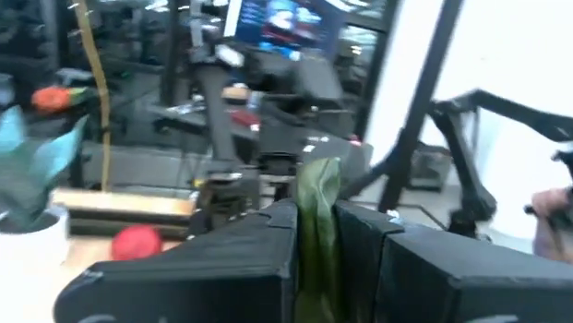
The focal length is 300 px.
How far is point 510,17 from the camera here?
2684 millimetres

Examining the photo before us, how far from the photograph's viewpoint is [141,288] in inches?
1.33

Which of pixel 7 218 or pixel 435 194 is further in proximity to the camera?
pixel 435 194

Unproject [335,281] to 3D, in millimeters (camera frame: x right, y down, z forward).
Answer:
(14, 34, 85)

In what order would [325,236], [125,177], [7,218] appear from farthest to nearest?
1. [125,177]
2. [7,218]
3. [325,236]

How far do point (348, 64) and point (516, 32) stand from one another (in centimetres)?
154.2

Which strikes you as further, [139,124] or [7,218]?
[139,124]

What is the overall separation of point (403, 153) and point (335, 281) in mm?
585

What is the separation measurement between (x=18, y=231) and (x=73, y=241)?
0.344 feet

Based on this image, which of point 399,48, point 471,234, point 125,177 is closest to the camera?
point 471,234

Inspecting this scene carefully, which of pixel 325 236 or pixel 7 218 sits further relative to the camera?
pixel 7 218

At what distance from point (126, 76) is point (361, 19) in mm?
2483

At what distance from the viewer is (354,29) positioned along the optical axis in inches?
122.69

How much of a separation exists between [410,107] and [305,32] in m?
0.521

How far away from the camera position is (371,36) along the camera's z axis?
313.1cm

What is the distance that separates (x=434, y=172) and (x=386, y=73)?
1386 millimetres

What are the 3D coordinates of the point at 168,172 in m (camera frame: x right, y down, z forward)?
(-1.061, 0.095, 2.700)

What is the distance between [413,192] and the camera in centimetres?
352.6

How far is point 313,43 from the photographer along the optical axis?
3.295 ft

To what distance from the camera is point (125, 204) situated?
0.680m

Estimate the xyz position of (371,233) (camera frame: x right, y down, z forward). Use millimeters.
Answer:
(20, 17, 69)

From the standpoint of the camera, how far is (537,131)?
0.666m

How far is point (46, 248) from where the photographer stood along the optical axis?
18.50 inches
